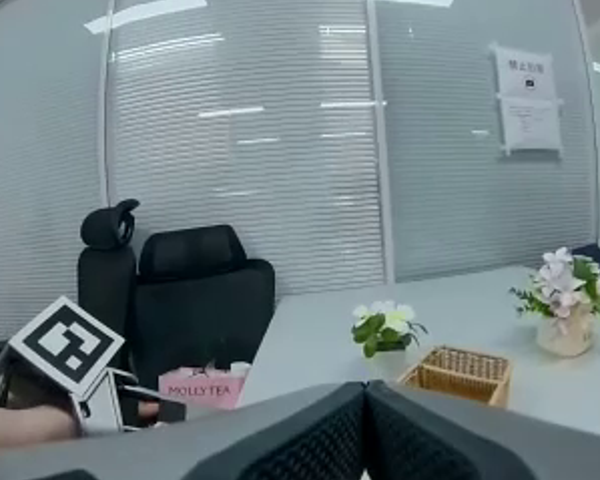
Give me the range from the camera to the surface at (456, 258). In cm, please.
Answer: Approx. 110.0 centimeters
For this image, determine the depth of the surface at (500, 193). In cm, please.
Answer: Approx. 105.9 centimeters
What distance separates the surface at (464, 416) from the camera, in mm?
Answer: Approx. 74 millimeters
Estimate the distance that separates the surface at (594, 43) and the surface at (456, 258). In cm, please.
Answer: Approx. 144.8 centimeters
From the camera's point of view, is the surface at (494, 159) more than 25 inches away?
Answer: Yep
